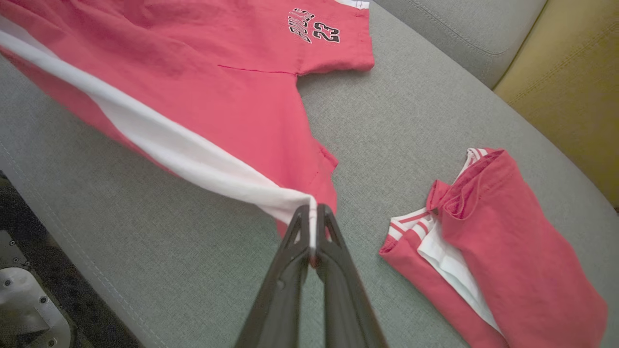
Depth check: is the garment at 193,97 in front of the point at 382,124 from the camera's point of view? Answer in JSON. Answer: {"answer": true}
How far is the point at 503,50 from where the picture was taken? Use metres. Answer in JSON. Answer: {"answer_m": 0.445}
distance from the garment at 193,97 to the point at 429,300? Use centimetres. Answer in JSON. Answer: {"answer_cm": 26.4}
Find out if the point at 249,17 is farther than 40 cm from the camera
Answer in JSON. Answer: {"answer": false}
